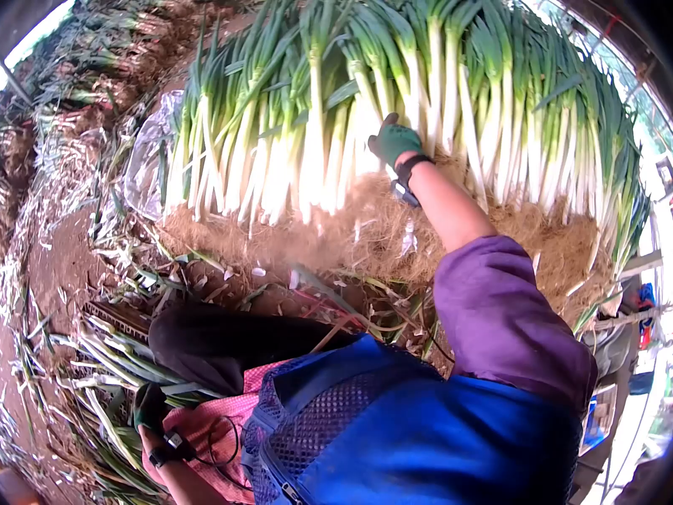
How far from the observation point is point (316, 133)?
0.641 meters

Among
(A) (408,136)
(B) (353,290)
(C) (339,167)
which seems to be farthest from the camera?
(B) (353,290)

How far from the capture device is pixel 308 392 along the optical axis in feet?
0.890

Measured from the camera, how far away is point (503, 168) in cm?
51.9

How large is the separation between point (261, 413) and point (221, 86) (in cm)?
93.4

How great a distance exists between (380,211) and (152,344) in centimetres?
55.0

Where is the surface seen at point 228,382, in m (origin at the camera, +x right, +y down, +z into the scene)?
(-0.191, 0.235, 0.393)

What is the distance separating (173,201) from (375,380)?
2.800 feet

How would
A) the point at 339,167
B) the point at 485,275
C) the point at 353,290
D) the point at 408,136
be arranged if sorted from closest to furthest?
the point at 485,275 < the point at 408,136 < the point at 339,167 < the point at 353,290

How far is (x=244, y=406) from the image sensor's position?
1.273 ft

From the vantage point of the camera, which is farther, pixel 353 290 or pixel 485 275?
pixel 353 290

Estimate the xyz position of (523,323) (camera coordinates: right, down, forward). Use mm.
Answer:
(151, 55, 161)

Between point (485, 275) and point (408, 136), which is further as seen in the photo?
point (408, 136)

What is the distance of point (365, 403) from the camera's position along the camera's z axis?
22.9cm

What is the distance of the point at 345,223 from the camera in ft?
2.089

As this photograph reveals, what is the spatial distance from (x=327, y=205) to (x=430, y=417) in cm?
55.5

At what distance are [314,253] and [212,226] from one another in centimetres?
33.6

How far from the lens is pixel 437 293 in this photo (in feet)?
0.899

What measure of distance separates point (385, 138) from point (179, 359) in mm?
571

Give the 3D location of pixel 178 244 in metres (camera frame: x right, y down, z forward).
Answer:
(-0.584, -0.034, 0.834)

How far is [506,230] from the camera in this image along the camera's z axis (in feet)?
1.970

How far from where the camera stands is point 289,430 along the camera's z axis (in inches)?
9.13
